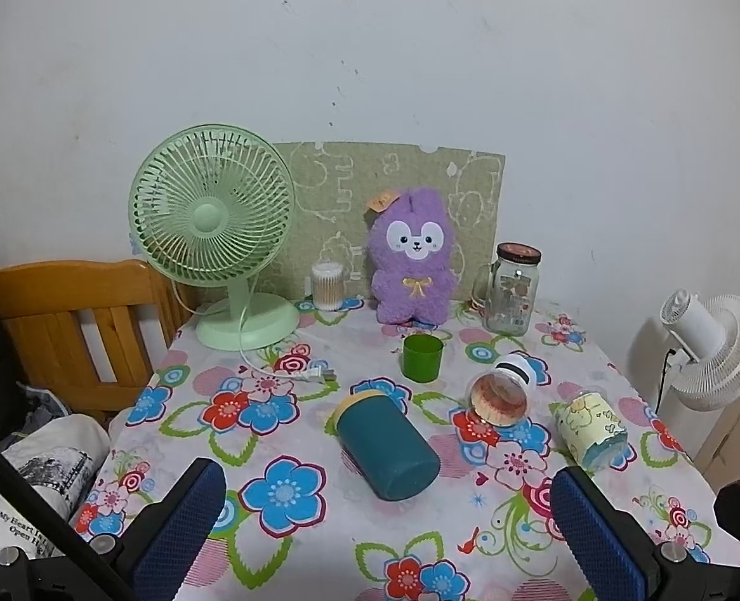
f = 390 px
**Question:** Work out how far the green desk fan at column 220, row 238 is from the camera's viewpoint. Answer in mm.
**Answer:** approx. 448 mm

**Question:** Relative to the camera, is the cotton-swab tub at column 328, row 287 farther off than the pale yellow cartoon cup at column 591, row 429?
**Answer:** yes

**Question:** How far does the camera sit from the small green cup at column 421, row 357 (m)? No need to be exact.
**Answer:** approx. 0.48 m

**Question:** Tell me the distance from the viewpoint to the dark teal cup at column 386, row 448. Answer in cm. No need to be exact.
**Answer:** approx. 33 cm

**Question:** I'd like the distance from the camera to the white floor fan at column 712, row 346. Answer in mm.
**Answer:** approx. 593 mm

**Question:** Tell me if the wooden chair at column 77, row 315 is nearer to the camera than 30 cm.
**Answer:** no

